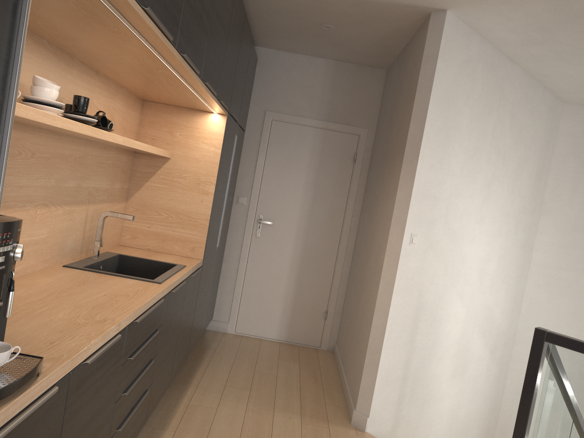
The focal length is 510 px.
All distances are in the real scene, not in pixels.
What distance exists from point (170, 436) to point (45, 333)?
142 cm

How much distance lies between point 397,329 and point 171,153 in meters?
1.94

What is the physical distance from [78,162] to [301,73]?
2597 millimetres

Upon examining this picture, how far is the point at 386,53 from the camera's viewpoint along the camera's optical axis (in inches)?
166

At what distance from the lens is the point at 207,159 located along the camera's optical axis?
3524 millimetres

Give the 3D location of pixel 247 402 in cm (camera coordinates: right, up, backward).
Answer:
(-30, -122, -337)

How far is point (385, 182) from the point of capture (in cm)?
373

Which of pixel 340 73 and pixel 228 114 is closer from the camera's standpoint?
pixel 228 114

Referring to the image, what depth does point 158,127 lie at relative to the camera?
351cm

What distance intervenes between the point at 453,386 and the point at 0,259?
370 cm

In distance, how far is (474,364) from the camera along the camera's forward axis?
427 centimetres

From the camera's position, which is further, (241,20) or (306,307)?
(306,307)

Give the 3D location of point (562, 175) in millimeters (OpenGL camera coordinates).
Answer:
(2538, 404, -4744)

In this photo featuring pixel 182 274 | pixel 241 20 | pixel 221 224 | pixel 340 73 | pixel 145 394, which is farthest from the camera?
pixel 340 73

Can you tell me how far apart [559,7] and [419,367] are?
8.00 feet

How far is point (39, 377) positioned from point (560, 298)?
15.6ft

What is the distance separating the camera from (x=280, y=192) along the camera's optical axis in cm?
476

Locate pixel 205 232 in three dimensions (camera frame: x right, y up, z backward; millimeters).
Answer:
(-607, -94, -3551)

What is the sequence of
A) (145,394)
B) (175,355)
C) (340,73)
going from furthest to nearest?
(340,73) > (175,355) > (145,394)

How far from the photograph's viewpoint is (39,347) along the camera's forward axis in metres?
1.50

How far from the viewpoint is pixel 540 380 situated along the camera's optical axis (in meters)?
2.50

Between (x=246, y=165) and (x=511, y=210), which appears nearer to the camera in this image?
(x=511, y=210)

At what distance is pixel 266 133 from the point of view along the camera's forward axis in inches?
186
